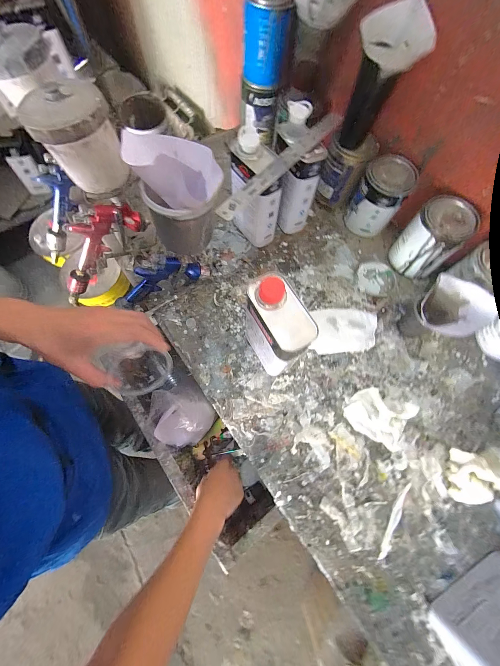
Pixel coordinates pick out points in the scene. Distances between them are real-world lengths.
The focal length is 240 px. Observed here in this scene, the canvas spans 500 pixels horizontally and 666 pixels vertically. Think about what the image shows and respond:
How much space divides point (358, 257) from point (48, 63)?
63.9cm

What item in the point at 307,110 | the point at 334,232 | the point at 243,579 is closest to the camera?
the point at 307,110

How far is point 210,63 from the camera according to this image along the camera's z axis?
2.935ft

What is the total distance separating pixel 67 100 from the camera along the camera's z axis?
299 mm

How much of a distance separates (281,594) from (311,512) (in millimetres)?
939

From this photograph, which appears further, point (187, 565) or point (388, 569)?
point (388, 569)

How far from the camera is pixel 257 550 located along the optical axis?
1.05 meters

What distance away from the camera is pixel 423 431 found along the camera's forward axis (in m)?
0.46

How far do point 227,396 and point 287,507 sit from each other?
214 mm

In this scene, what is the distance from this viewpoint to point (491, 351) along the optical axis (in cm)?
50.7

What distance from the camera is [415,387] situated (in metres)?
0.49

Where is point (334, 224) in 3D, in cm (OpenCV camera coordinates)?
(21.7, -27.8, 62.6)

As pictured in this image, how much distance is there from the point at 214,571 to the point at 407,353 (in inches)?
46.78

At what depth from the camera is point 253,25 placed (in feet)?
1.67

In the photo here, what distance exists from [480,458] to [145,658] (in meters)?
0.52

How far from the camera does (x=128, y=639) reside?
0.27 m

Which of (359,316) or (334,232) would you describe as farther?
(334,232)

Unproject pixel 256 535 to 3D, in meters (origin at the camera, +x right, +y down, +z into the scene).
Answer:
(0.013, 0.383, 0.462)

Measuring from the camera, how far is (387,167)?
0.51 meters

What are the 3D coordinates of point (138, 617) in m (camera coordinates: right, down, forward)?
(-0.129, 0.329, 0.282)

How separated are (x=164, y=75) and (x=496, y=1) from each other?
1.23 metres

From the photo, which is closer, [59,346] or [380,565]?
[59,346]

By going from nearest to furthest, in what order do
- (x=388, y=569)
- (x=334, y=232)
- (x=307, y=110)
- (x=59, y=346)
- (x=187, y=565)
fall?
(x=59, y=346)
(x=187, y=565)
(x=388, y=569)
(x=307, y=110)
(x=334, y=232)
